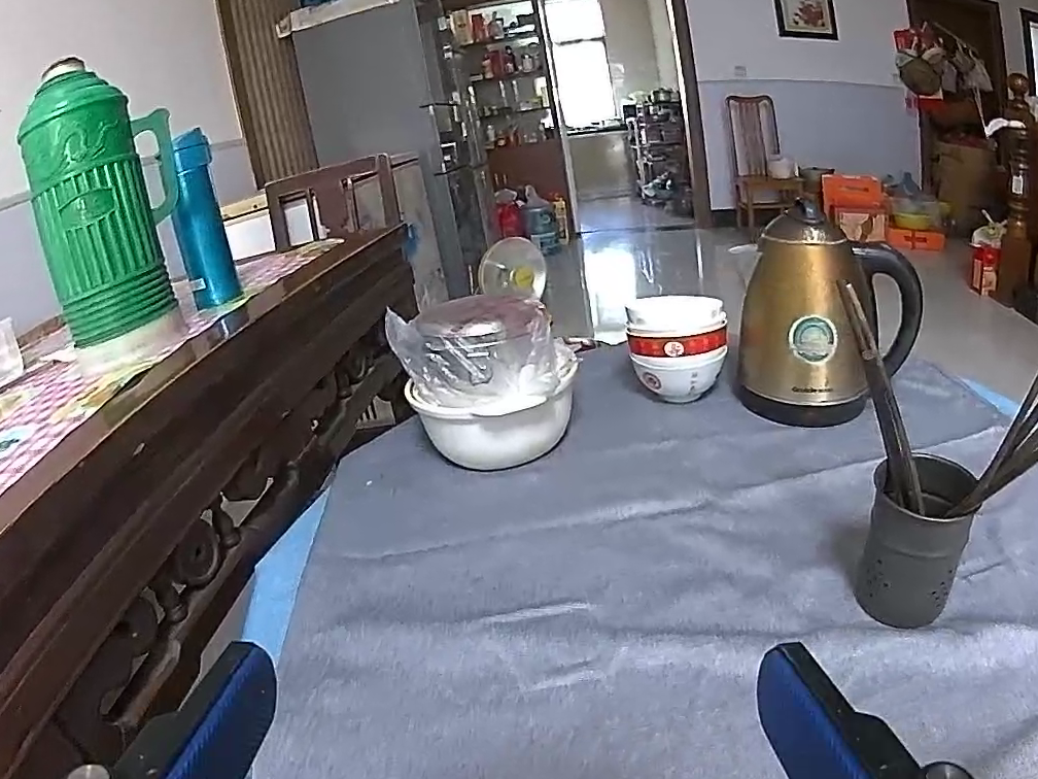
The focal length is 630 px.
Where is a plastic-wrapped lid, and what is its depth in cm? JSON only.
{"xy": [493, 397], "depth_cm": 60.2}
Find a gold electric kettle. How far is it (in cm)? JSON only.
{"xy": [817, 328], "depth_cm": 58.1}
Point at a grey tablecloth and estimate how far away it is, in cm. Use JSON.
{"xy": [565, 571], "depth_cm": 50.7}
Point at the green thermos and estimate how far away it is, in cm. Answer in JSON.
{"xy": [97, 210], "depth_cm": 48.1}
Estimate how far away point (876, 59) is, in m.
3.451
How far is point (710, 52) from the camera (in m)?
3.707
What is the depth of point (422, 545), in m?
0.565
